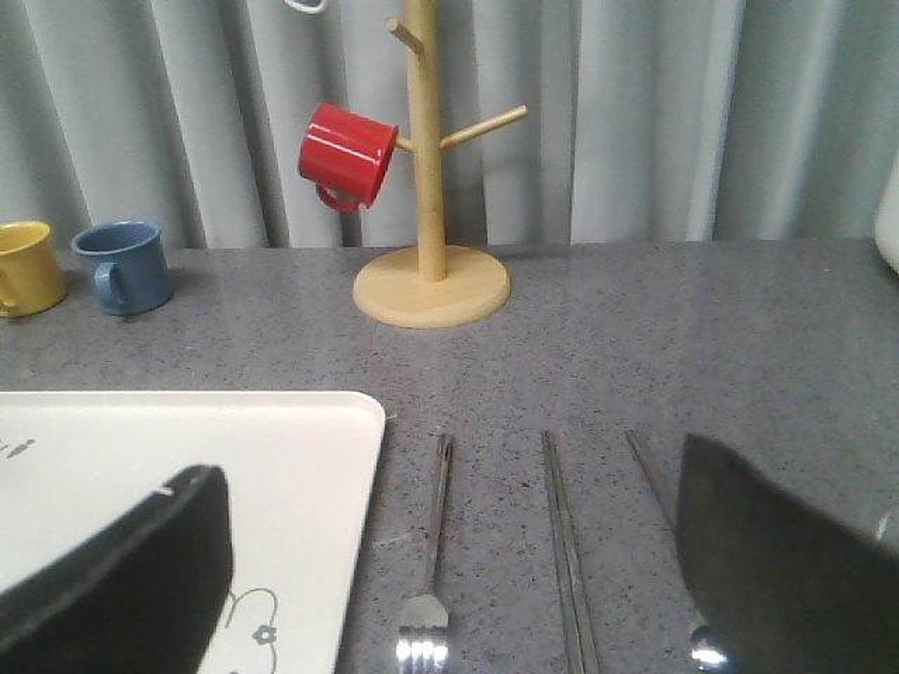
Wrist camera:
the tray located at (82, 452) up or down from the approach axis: Down.
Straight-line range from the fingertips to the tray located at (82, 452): 435 millimetres.
